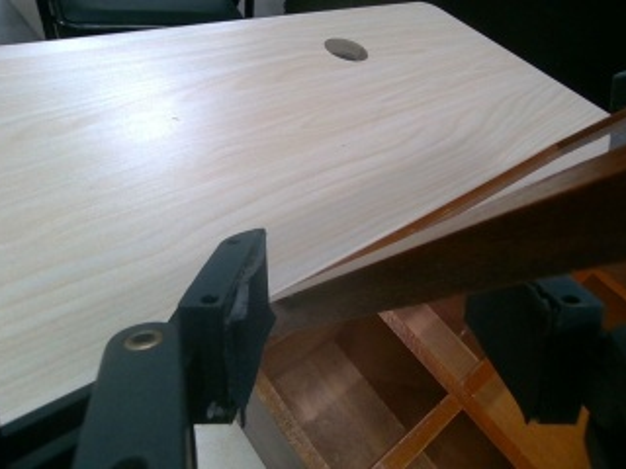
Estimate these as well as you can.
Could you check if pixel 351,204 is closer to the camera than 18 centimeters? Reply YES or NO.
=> NO
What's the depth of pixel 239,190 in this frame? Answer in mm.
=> ~290 millimeters
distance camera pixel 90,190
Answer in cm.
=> ~26.5 centimeters
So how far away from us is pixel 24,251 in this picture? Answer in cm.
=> ~22.9 centimeters
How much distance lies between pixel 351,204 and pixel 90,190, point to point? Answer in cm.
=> ~16.9 centimeters
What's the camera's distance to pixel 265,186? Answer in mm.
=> ~298 millimeters
